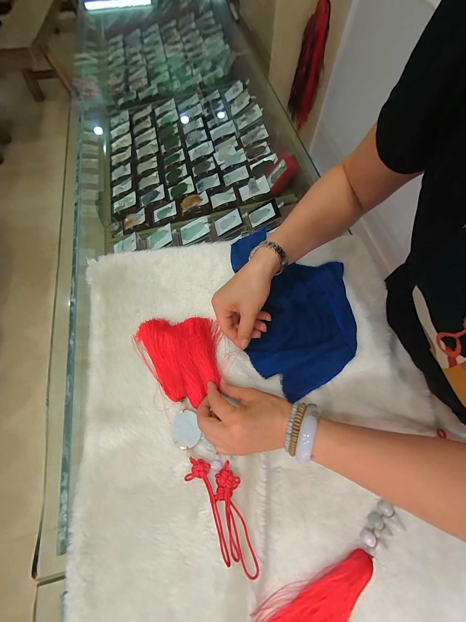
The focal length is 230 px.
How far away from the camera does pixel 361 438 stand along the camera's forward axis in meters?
0.240

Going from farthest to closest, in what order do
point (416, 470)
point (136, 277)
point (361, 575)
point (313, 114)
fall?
point (313, 114) > point (136, 277) > point (361, 575) > point (416, 470)

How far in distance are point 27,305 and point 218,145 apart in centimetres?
151.5

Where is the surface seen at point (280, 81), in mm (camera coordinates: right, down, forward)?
(251, -1221, 1245)

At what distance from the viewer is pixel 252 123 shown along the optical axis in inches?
28.80

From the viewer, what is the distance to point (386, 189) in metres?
0.310

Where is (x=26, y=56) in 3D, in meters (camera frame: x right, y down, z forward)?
(-1.333, -1.635, 1.497)

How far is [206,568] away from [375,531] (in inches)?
8.34

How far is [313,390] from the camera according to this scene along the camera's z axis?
35.0cm

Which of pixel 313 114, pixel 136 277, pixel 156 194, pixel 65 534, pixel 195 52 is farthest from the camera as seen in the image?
pixel 313 114

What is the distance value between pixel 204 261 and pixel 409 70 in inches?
13.49

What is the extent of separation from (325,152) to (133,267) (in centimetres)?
175.4

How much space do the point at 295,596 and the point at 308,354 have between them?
11.04 inches

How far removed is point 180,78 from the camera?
0.881 meters

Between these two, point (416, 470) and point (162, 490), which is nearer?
point (416, 470)

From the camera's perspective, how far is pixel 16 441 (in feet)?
3.562

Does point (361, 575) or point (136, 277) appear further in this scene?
point (136, 277)

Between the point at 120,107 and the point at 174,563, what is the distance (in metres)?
1.227

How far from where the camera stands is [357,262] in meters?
0.443

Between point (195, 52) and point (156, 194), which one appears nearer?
point (156, 194)

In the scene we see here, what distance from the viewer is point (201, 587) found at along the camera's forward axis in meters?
0.269

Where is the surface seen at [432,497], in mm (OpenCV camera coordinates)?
(169, 158, 194)

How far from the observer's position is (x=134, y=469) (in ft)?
1.029
